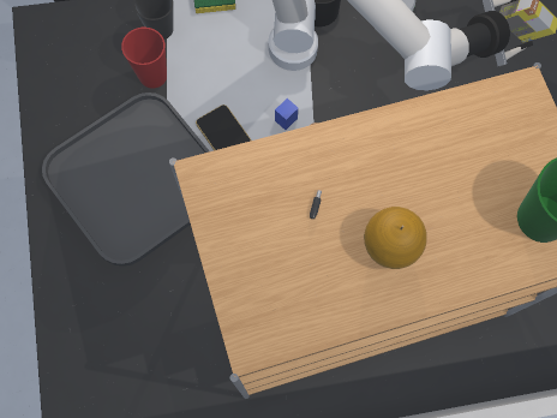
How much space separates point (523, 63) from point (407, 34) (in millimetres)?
452

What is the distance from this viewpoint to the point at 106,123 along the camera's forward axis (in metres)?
1.289

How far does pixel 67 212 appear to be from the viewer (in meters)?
1.209

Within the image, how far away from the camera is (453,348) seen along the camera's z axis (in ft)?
3.768

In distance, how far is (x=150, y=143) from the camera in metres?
1.275

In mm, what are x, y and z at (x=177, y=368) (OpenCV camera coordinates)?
(-184, 289, 1130)

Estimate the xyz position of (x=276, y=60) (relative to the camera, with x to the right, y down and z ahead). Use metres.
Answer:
(-0.003, -0.302, 1.325)

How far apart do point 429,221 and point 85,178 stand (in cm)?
72.8

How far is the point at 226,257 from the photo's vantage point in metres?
0.775

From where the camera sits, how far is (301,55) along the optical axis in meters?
1.311

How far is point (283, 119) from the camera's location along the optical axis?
4.127 feet

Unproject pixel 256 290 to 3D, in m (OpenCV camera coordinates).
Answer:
(-0.027, 0.099, 0.762)

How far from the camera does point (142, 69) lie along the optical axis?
1.235m

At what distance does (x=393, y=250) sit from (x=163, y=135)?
2.285 ft

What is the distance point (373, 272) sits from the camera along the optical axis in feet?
2.532

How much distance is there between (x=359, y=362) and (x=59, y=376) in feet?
1.781
